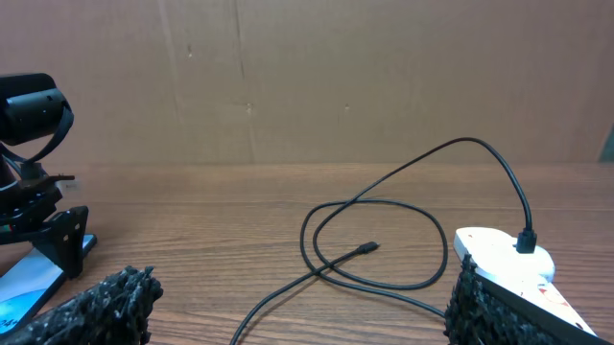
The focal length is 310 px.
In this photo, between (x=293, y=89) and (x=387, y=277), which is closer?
(x=387, y=277)

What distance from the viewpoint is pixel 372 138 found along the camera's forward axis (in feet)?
1.99

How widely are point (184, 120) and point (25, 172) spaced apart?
0.32m

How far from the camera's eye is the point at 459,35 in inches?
20.50

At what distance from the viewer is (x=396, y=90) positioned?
56.7 centimetres

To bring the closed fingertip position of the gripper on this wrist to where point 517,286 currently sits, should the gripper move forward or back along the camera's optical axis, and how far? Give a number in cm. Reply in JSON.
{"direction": "forward", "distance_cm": 17.9}

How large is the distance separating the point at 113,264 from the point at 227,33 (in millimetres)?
418

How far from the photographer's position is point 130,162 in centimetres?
69.1

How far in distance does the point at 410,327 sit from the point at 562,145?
518 mm

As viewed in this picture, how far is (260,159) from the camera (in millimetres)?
653

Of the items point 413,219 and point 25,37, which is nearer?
point 413,219

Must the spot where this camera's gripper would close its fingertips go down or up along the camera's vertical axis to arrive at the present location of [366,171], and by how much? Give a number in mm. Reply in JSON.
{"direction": "up", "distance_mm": 35}

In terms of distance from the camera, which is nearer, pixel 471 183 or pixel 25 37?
pixel 471 183

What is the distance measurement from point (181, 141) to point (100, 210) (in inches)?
8.22

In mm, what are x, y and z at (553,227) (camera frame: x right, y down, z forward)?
(329, 75, 408)

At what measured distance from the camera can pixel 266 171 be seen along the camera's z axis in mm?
617

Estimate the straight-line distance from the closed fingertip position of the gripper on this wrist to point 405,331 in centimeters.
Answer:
23.8

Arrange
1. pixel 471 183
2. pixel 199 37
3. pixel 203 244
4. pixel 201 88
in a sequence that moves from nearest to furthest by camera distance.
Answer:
pixel 203 244 → pixel 471 183 → pixel 199 37 → pixel 201 88

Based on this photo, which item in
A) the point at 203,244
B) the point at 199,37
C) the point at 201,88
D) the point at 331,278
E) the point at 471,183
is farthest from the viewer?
the point at 201,88

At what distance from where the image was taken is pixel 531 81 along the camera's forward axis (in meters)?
0.54

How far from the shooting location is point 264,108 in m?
0.61

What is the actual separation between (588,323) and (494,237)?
0.333 ft

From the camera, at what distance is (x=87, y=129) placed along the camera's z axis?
2.196 feet

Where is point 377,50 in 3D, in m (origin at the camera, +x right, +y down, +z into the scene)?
(0.128, -0.212, 0.544)

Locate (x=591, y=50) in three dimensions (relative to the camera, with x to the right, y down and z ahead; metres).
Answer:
(0.472, -0.199, 0.508)

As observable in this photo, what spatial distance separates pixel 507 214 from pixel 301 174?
335 mm

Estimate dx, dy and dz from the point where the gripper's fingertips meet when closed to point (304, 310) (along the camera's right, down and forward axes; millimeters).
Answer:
(1, 104, 215)
